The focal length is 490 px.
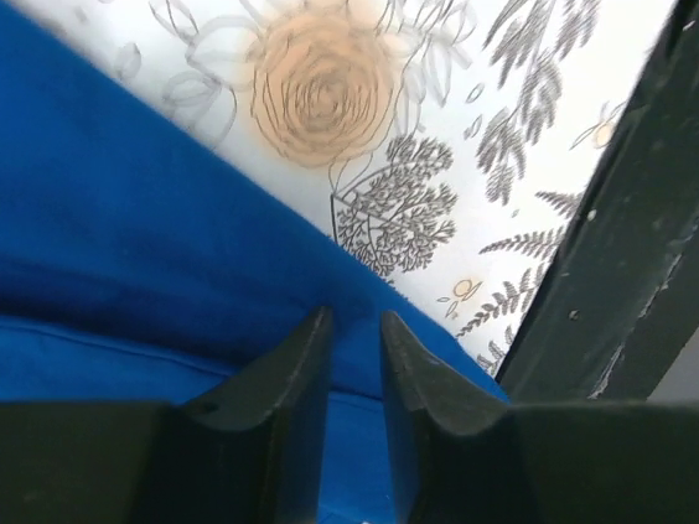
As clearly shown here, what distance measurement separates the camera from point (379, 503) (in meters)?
0.18

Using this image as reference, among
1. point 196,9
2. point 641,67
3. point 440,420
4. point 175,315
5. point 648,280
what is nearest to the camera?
point 440,420

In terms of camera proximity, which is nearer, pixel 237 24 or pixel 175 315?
pixel 237 24

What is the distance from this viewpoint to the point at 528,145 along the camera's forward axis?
0.16 meters

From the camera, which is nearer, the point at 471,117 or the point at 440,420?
the point at 440,420

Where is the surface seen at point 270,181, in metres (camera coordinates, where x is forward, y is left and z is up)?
(0.135, 0.022, 0.022)

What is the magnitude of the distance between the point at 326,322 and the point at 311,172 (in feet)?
0.14

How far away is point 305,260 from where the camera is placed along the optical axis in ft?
0.47

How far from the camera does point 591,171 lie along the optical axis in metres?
0.17

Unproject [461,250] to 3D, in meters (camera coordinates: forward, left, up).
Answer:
(0.173, -0.040, 0.004)

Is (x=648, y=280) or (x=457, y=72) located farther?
(x=648, y=280)

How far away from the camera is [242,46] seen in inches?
4.57

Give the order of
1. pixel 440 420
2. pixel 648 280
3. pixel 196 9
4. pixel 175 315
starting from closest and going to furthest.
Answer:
pixel 440 420
pixel 196 9
pixel 175 315
pixel 648 280

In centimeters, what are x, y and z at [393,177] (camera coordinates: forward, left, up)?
(14.8, -1.3, 2.6)

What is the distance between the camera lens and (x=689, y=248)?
0.725 ft

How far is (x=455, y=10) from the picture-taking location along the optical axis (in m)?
0.13

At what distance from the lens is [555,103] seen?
0.508 feet

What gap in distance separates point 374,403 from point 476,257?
64 millimetres

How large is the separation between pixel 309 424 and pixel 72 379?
0.07 metres

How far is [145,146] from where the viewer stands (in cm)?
11.5

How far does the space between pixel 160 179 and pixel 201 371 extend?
2.27 inches

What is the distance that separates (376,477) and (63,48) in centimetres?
16.3

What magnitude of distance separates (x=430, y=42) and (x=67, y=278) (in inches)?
4.43
